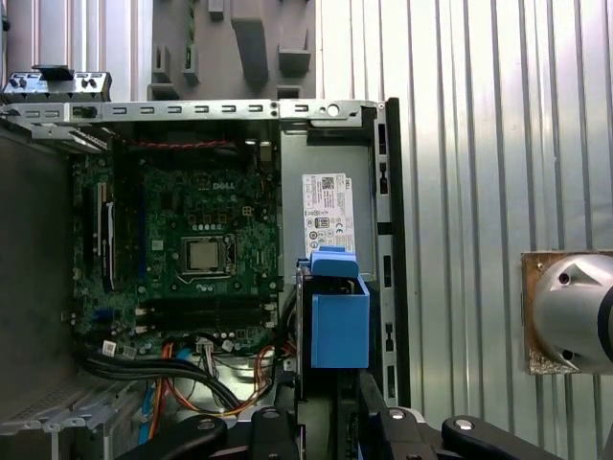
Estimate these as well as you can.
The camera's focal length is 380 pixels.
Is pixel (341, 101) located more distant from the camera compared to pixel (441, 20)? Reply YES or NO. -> NO
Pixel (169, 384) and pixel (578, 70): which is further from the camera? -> pixel (578, 70)
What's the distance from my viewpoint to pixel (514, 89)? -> around 50.6 cm
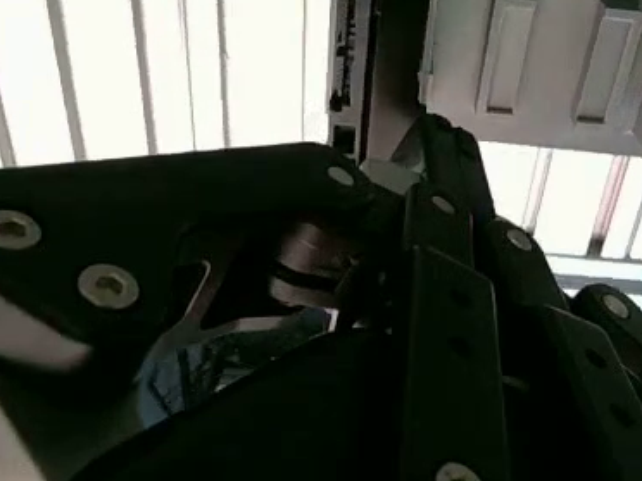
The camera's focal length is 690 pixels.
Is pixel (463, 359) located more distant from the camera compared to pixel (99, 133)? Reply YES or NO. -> NO
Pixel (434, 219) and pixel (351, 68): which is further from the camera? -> pixel (351, 68)
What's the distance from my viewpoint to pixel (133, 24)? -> around 32.3 cm
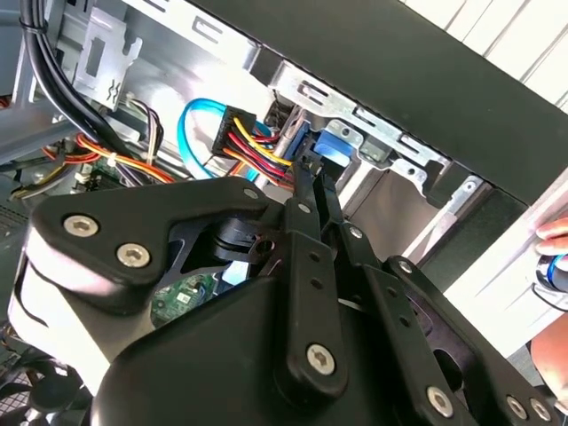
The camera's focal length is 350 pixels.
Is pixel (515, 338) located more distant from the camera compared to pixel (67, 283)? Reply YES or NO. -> YES
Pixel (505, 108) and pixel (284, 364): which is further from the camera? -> pixel (505, 108)
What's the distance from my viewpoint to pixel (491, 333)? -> around 39.8 cm
